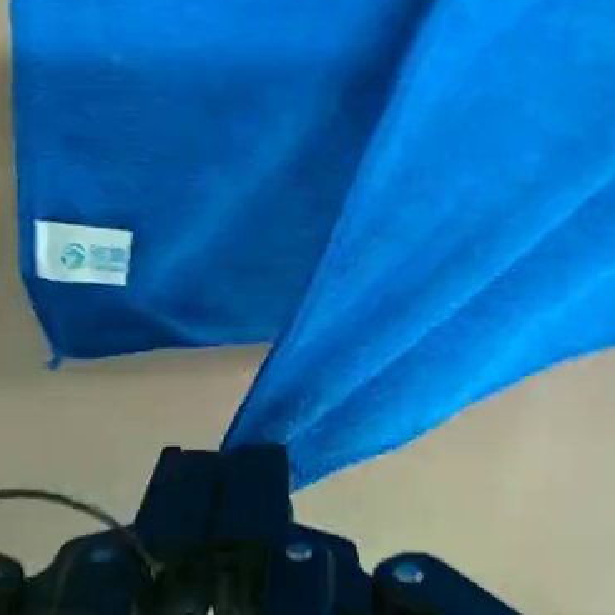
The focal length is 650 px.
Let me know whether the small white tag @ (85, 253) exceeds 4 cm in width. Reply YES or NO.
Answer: NO
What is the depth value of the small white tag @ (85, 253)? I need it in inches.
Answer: roughly 9.4 in
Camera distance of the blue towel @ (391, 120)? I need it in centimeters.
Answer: roughly 22.9 cm
